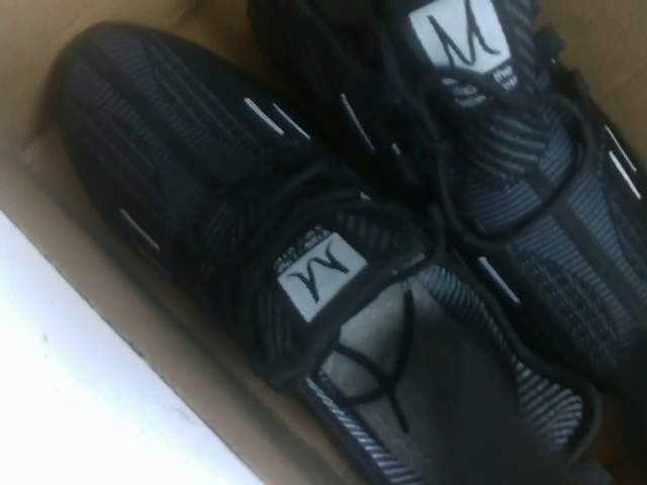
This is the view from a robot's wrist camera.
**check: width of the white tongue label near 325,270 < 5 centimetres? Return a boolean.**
true

